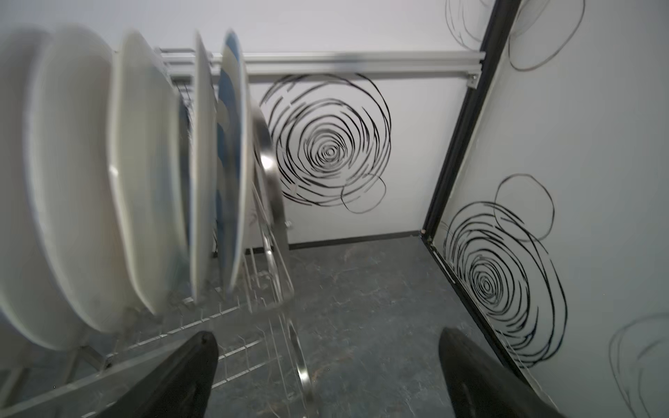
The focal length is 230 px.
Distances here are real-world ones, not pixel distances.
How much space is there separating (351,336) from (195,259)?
0.395m

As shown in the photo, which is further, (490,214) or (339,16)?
(490,214)

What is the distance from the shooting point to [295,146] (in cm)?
53.5

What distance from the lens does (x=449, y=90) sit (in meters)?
0.502

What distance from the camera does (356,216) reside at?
26.02 inches

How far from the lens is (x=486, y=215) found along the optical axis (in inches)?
20.26

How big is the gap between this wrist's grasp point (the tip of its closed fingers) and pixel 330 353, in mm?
389

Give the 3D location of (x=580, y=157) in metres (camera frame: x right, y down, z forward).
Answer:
(0.370, -0.068, 0.339)

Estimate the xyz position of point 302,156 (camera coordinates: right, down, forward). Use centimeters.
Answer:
(-5.7, -11.2, 55.0)

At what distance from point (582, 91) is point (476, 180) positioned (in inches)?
9.03

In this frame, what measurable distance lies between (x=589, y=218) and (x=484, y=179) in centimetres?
19.8

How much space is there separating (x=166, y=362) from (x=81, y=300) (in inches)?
3.35

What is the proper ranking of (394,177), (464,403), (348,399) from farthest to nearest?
(394,177) > (348,399) > (464,403)

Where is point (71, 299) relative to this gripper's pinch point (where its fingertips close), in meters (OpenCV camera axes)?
(-0.126, -0.008, 0.021)

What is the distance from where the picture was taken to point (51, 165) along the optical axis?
103mm

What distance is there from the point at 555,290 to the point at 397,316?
0.869 ft

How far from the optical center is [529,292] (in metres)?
0.427

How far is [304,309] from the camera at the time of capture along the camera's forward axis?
19.40 inches

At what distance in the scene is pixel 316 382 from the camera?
39.2cm

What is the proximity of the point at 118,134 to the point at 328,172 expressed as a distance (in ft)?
1.582

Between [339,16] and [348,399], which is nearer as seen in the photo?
[348,399]

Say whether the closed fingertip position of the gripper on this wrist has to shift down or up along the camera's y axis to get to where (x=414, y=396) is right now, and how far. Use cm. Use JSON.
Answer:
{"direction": "down", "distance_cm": 23.8}

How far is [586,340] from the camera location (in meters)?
0.344

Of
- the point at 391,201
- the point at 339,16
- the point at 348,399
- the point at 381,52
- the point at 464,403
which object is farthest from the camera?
the point at 391,201

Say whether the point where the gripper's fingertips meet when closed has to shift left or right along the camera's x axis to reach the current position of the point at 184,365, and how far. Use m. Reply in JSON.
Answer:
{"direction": "left", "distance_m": 0.044}

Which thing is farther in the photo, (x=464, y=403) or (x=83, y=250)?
(x=83, y=250)

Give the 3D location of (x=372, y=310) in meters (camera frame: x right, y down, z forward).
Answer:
(0.097, 0.204, 0.494)
